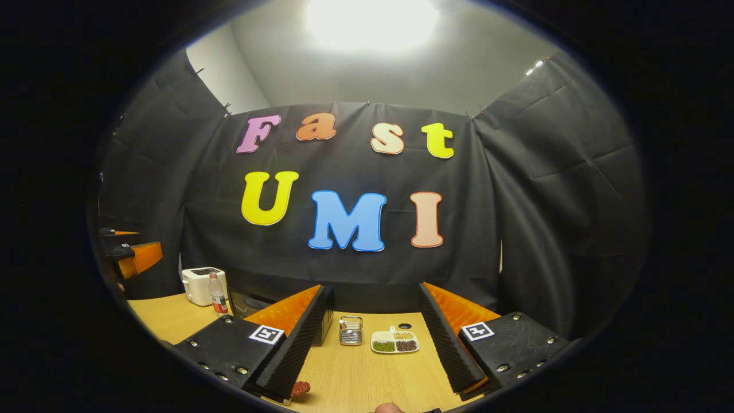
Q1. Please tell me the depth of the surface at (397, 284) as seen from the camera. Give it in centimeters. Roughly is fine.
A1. 71 cm.

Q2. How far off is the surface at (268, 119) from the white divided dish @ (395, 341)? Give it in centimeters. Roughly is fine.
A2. 145 cm.

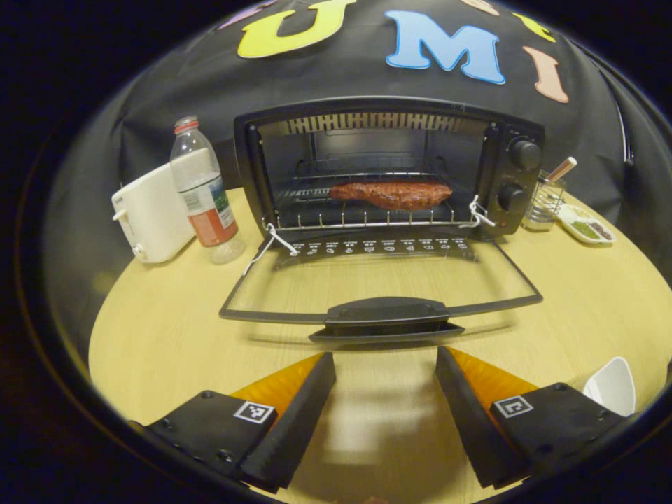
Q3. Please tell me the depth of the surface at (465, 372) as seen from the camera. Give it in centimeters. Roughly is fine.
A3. 9 cm.

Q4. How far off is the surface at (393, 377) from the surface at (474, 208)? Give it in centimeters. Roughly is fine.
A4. 24 cm.

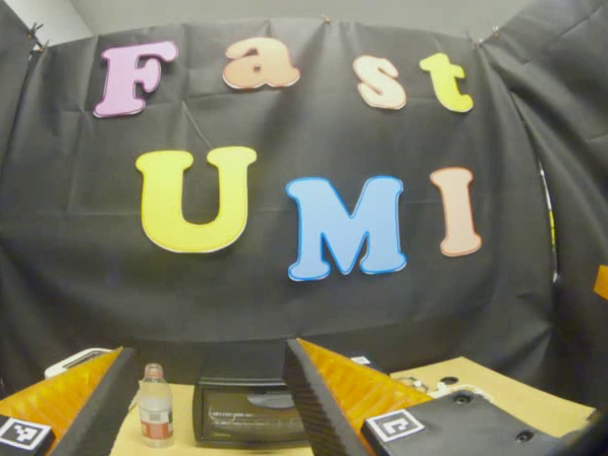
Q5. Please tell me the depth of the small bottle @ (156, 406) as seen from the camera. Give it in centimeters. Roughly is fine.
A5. 49 cm.

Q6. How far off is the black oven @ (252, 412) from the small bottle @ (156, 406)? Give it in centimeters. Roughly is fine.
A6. 19 cm.

